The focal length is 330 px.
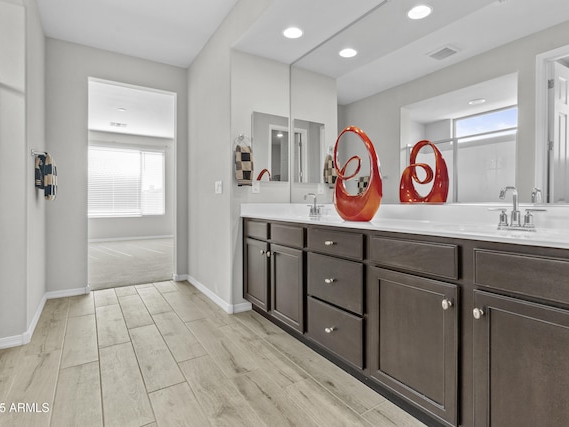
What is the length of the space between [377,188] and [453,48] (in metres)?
0.84

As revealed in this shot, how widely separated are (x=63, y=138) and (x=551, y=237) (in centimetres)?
393

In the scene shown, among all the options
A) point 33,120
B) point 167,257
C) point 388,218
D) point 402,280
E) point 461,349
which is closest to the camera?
point 461,349

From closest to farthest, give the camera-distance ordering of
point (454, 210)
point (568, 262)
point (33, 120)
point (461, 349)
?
point (568, 262), point (461, 349), point (454, 210), point (33, 120)

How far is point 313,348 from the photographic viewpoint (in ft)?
6.86

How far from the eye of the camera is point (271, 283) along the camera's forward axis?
2444 millimetres

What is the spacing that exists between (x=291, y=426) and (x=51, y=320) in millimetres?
2317

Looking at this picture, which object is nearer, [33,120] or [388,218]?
[388,218]

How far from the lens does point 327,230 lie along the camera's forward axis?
185 centimetres

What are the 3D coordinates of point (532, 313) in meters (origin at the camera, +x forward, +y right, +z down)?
(0.97, 0.76, 0.30)

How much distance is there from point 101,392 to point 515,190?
7.28ft

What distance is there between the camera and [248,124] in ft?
9.59

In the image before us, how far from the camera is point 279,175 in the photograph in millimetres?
3053

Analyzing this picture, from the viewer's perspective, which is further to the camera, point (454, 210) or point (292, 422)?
point (454, 210)

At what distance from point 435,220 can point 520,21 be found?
1.01 metres

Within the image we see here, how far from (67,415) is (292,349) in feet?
3.89

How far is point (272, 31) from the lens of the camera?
2.51 m

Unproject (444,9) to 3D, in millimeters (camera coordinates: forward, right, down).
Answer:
(1767, 885, -1127)

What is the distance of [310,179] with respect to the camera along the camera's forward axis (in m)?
2.95

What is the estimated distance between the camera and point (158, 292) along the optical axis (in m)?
3.48

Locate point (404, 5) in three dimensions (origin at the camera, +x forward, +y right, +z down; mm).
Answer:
(1940, 725, -1255)

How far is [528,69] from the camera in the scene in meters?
1.42

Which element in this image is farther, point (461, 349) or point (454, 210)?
point (454, 210)
